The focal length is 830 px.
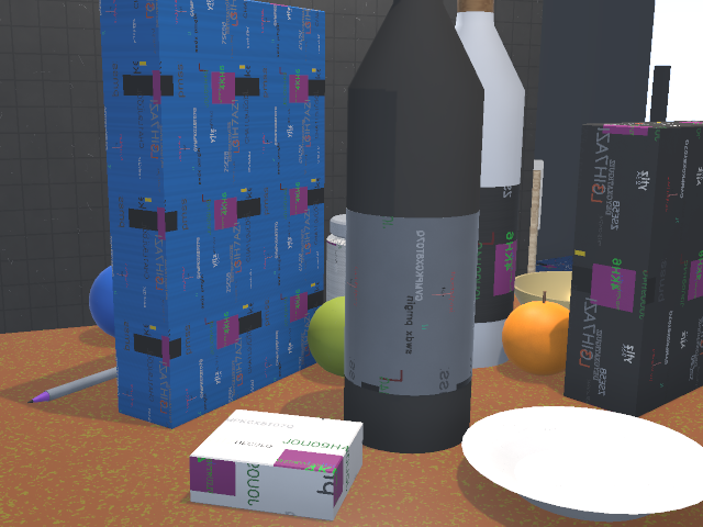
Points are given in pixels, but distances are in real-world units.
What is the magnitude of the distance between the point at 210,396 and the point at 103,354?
0.176 meters

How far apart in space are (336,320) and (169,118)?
212 millimetres

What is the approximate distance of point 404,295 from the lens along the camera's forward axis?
522mm

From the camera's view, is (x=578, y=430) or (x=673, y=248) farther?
(x=673, y=248)

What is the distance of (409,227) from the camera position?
0.513 meters

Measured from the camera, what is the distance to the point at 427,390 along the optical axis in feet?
1.757

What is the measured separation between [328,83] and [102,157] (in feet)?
1.081

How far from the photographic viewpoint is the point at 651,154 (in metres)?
0.569

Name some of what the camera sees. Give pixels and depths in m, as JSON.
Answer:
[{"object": "pen", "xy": [75, 385], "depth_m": 0.640}, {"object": "plate", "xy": [587, 461], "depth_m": 0.526}, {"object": "box", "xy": [212, 198], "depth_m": 0.582}]

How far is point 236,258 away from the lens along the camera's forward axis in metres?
0.612

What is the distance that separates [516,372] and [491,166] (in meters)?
0.175

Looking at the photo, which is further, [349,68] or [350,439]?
[349,68]

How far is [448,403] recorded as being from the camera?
0.544 m

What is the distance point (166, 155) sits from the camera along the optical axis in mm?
540

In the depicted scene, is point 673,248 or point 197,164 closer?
point 197,164

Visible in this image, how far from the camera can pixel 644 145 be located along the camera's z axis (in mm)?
572

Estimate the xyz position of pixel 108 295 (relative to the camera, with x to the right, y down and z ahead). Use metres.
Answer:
(-0.216, 0.029, 0.742)

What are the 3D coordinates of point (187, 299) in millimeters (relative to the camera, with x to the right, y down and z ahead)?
(-113, 25, 573)
